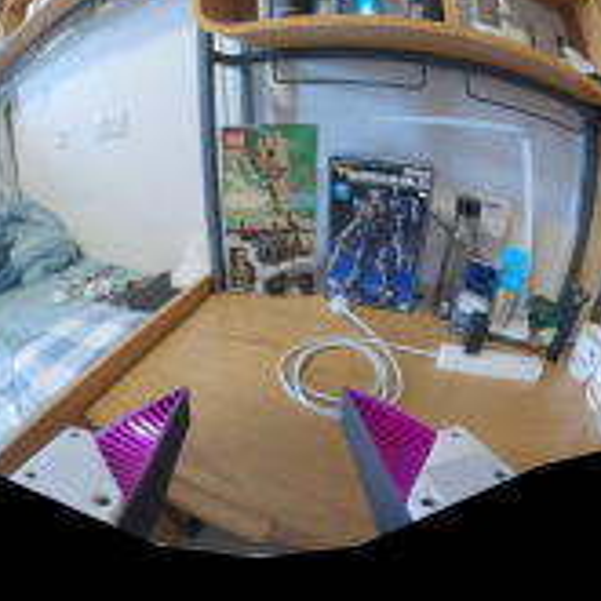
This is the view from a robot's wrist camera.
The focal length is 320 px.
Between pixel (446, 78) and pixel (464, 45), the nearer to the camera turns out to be pixel (464, 45).
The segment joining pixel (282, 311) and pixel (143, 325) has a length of 27.5 centimetres.
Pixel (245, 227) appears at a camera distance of 63.4 centimetres.
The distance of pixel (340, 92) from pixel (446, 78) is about 25.7 centimetres.
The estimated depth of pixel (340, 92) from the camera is 61.1 centimetres.
